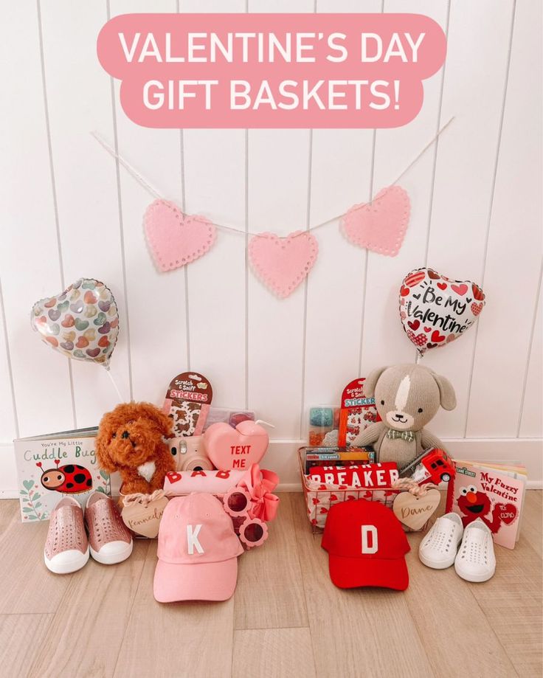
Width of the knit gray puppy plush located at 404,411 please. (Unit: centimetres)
18.9 cm wide.
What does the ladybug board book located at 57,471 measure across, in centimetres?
My estimate is 18.7 cm.
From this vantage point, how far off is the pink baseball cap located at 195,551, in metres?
1.479 m.
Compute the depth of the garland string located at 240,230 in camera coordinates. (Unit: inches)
64.9 in, roughly.
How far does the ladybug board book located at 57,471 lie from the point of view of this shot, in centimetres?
It's about 166.0 cm away.
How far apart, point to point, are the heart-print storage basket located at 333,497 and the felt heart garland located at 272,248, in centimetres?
Best guess: 52.4 cm.
